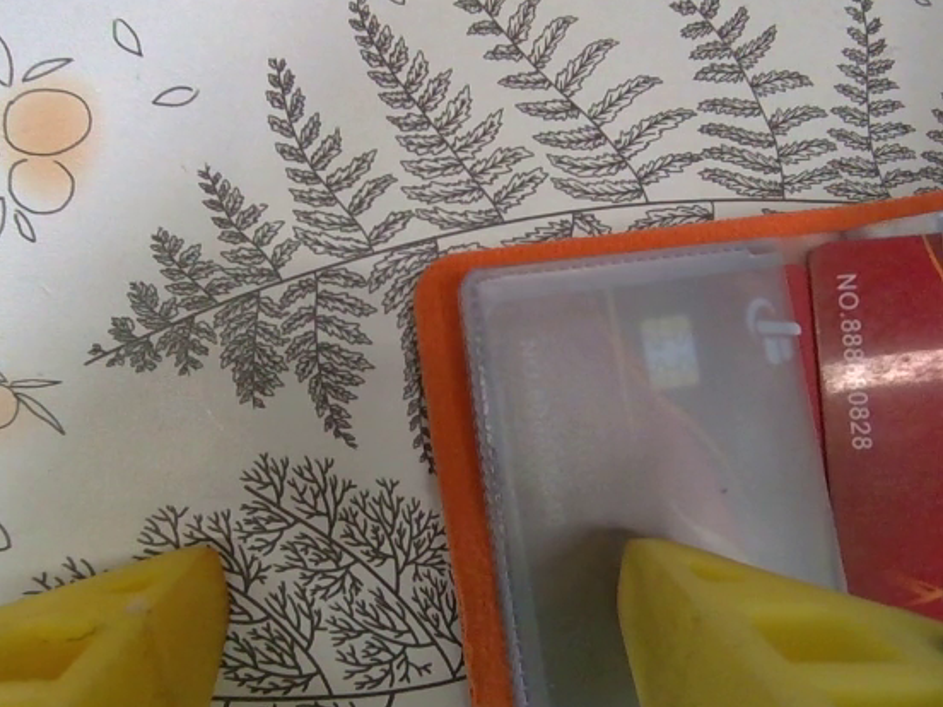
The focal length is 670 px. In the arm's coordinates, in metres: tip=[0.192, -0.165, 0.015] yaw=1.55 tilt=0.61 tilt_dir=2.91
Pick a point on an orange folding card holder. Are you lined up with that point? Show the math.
Orange folding card holder: at (443, 357)
Going straight down, the gripper lands at: (416, 570)
Offset right in the image: about 0.004 m
Offset up in the image: about 0.032 m
Image right, in the arm's axes = (cos(yaw), sin(yaw)) = (cos(1.55), sin(1.55)) = (0.021, 1.000)
Image up, in the arm's axes = (-sin(yaw), cos(yaw)) = (-1.000, 0.021)
Move = offset right * image right + offset up * image up = 0.004 * (0.021, 1.000) + 0.032 * (-1.000, 0.021) = (-0.032, 0.005) m
Target = tip + move = (0.192, -0.165) + (-0.032, 0.005) = (0.160, -0.160) m
Distance to move = sqrt((-0.032)^2 + 0.005^2) = 0.032 m
Lined up (within 0.02 m)? 0.032 >= 0.02, so no
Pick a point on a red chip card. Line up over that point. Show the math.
Red chip card: at (878, 289)
Going straight down, the gripper lands at: (416, 570)
Offset right in the image: about 0.071 m
Offset up in the image: about 0.041 m
Image right, in the arm's axes = (cos(yaw), sin(yaw)) = (cos(1.55), sin(1.55)) = (0.021, 1.000)
Image up, in the arm's axes = (-sin(yaw), cos(yaw)) = (-1.000, 0.021)
Move = offset right * image right + offset up * image up = 0.071 * (0.021, 1.000) + 0.041 * (-1.000, 0.021) = (-0.040, 0.072) m
Target = tip + move = (0.192, -0.165) + (-0.040, 0.072) = (0.152, -0.093) m
Distance to move = sqrt((-0.040)^2 + 0.072^2) = 0.082 m
Lined up to begin with (within 0.02 m)? 0.082 >= 0.02, so no
